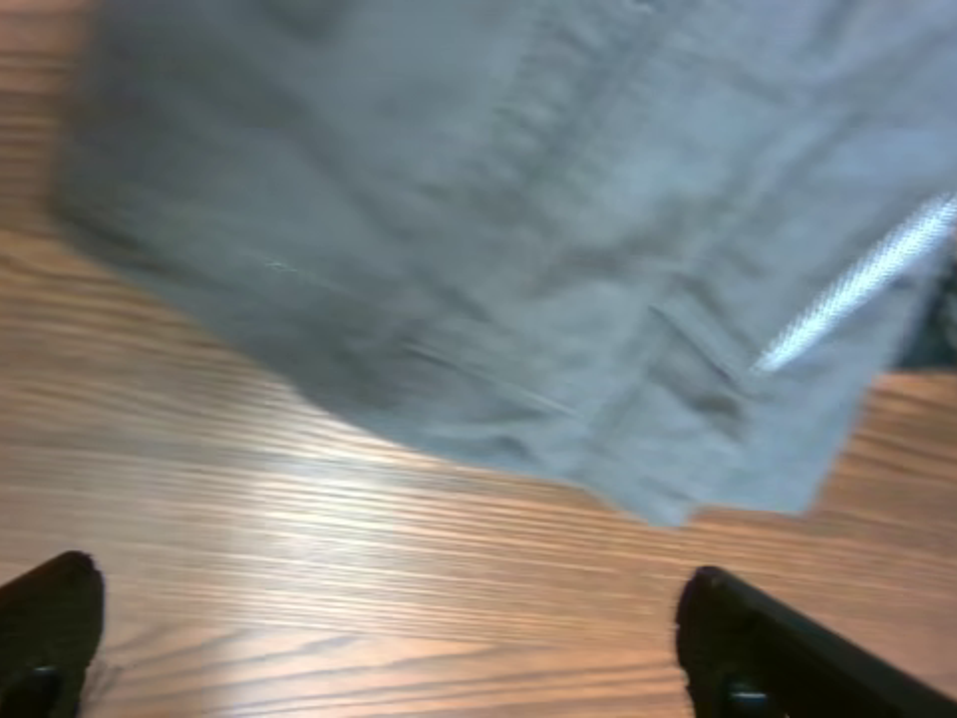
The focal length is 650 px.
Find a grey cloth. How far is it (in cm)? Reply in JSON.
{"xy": [505, 208], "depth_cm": 22.1}
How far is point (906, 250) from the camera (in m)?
0.24
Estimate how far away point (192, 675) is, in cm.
29.0
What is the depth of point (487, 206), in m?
0.22
